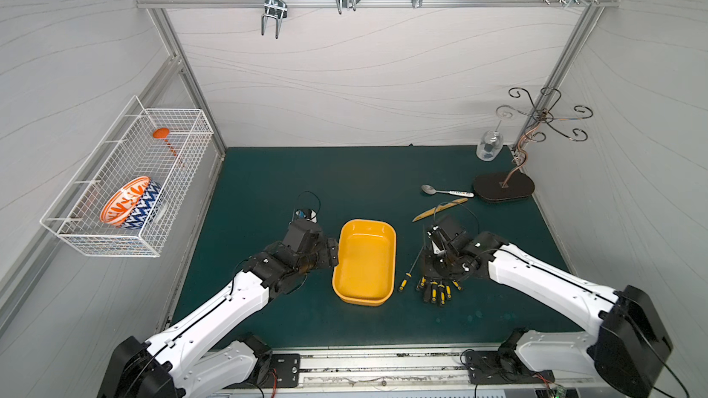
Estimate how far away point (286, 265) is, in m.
0.60
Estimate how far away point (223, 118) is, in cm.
115.7
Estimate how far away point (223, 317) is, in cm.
48.0
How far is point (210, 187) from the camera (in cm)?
117.8
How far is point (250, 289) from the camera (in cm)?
53.2
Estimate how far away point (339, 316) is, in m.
0.84
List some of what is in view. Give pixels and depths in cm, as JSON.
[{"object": "spoon with white cartoon handle", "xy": [425, 188], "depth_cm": 109.5}]
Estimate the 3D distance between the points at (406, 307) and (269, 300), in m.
0.43
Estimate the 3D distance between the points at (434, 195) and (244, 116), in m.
0.75
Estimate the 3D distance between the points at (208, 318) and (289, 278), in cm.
14.8
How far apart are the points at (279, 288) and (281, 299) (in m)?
0.03
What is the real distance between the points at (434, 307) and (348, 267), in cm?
26.5
